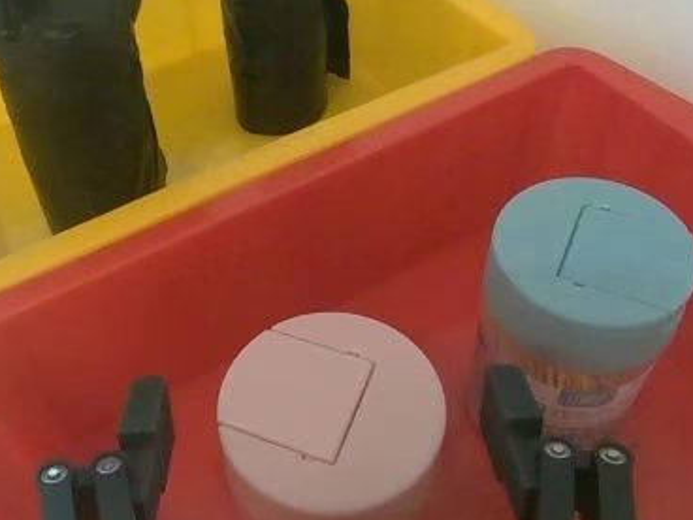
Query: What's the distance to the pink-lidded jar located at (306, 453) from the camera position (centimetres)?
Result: 15.1 cm
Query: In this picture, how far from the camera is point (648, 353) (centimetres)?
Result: 18.3 cm
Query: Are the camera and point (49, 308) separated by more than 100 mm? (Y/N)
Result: Y
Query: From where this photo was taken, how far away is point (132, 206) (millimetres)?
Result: 216 mm
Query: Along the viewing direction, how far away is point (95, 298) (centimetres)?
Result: 20.5 cm
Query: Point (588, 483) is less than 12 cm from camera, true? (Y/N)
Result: N
